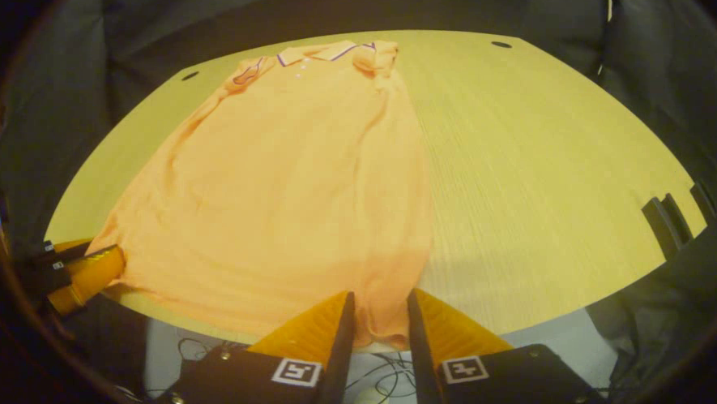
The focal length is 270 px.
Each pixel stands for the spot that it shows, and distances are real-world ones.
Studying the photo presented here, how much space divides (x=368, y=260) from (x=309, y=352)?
9.2 centimetres

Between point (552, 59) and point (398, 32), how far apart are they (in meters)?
0.419

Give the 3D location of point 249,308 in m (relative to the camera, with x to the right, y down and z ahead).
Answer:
(-0.075, 0.083, 0.153)

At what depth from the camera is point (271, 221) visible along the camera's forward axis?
19.8 centimetres

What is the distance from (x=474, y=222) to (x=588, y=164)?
0.179m

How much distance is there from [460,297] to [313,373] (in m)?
0.112

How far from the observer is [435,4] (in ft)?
1.569

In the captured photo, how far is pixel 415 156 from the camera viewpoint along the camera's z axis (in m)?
0.229

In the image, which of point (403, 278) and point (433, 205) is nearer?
point (403, 278)

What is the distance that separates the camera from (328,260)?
0.174m

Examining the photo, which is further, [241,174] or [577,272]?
[241,174]

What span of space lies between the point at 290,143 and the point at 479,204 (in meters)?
0.195

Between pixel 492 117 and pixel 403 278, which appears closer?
pixel 403 278

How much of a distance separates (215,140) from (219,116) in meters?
0.071

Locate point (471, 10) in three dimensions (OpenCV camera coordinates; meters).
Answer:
(0.307, -0.602, 0.481)

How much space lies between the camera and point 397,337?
135mm

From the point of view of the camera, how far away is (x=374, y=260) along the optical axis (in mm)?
170

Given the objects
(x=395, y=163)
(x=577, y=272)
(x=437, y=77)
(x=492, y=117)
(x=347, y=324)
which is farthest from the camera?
(x=437, y=77)

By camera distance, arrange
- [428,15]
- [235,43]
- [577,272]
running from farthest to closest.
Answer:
[235,43], [428,15], [577,272]

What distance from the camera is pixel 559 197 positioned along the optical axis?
0.181 m

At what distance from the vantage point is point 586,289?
0.126 meters

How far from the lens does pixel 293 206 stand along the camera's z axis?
8.09 inches

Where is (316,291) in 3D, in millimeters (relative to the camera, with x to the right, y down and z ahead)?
(-28, 67, 161)
